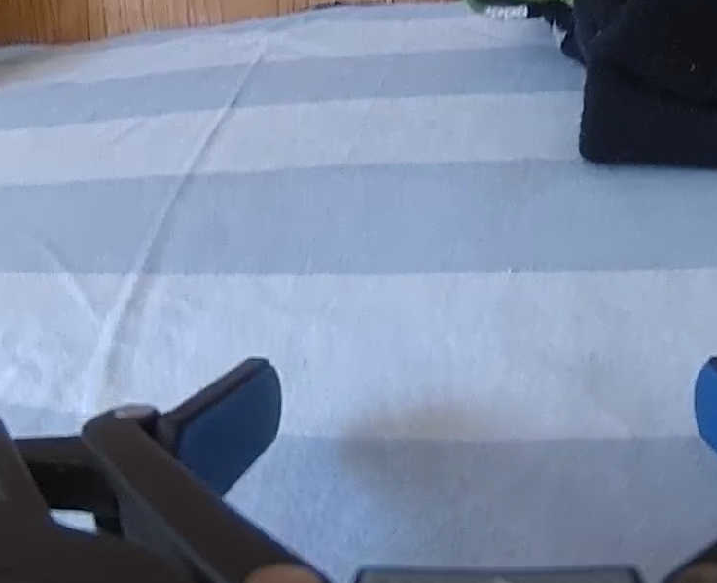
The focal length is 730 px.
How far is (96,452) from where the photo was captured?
0.303 feet

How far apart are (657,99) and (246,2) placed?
0.32 metres

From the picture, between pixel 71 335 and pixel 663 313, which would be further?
pixel 71 335

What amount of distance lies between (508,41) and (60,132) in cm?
23.7

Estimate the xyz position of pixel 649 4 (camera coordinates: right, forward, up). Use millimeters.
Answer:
(102, 229, 102)

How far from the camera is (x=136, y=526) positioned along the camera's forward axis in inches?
3.31

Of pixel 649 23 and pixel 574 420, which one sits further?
pixel 649 23

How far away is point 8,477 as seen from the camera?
82 mm

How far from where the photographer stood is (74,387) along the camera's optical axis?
202 mm

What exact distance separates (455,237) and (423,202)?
23mm

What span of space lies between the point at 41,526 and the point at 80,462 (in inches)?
0.85

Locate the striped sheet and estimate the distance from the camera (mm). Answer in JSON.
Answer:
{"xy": [382, 232], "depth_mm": 235}

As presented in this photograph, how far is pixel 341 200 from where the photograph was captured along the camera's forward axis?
0.25 m

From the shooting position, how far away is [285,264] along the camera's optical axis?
0.758ft

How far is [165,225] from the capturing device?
0.26 metres

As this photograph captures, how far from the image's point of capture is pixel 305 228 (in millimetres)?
244

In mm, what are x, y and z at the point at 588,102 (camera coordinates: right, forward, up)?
(83, 248, 68)

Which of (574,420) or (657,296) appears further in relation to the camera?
(657,296)
